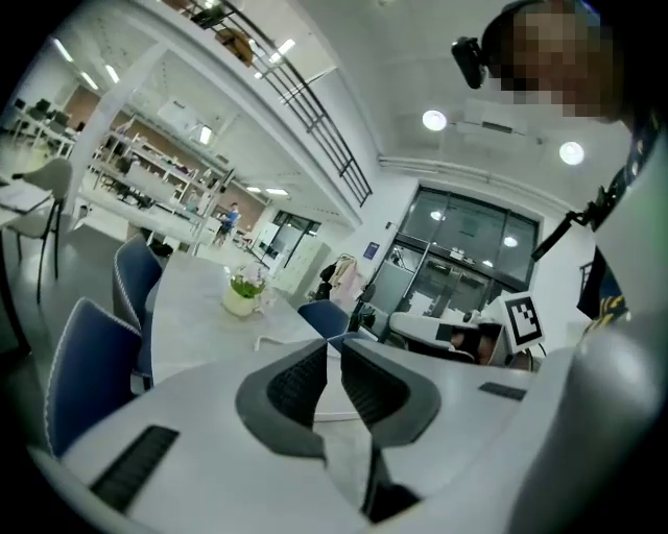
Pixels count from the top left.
camera depth of point (401, 166): 3.95 meters.
camera-to-point (446, 216) distance: 3.58 meters.
point (308, 238) depth estimate: 4.71 meters.
point (471, 295) z distance from camera: 2.87 meters.
closer to viewer point (265, 145) vs point (349, 291): Point (265, 145).
distance camera to point (421, 192): 4.08 meters.
point (308, 238) / point (421, 192) distance: 3.66 meters.
line length point (265, 145) to point (349, 291): 3.74 meters.
